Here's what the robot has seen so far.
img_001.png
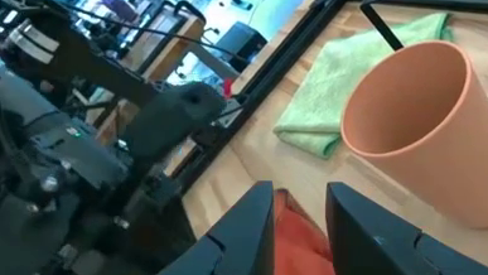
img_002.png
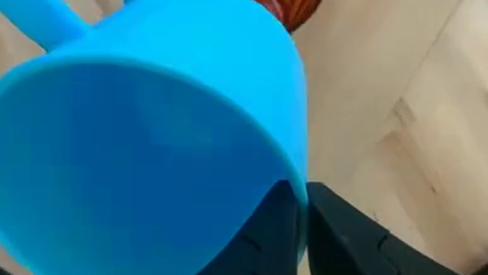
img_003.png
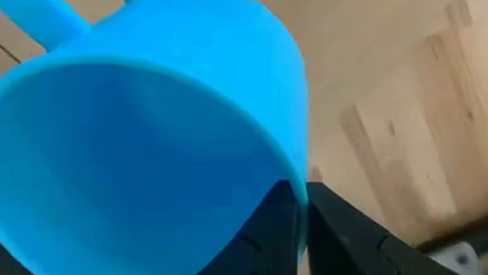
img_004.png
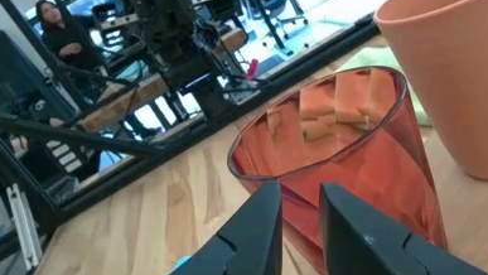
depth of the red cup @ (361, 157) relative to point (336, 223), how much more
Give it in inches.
roughly 2.4 in

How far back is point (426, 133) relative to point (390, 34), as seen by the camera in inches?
roughly 4.3 in

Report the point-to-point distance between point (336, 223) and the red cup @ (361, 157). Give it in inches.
roughly 2.6 in

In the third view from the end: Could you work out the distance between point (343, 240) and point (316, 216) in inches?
roughly 0.7 in

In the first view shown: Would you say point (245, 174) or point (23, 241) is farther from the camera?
point (245, 174)

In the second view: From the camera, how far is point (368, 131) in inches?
roughly 12.9 in

